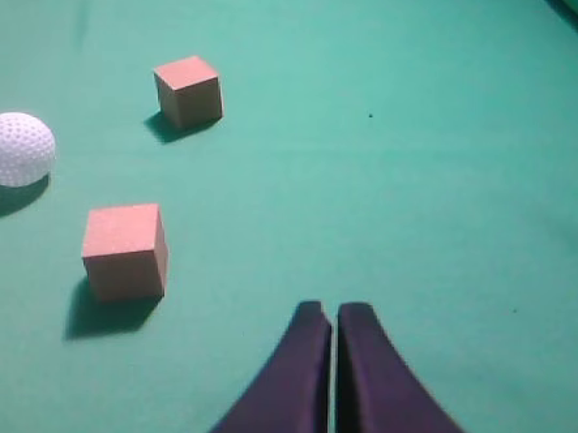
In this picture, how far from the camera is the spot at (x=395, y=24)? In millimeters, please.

497 millimetres

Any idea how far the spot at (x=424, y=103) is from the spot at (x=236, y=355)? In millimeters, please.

216 millimetres

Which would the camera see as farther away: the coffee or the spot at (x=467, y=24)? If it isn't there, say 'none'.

none

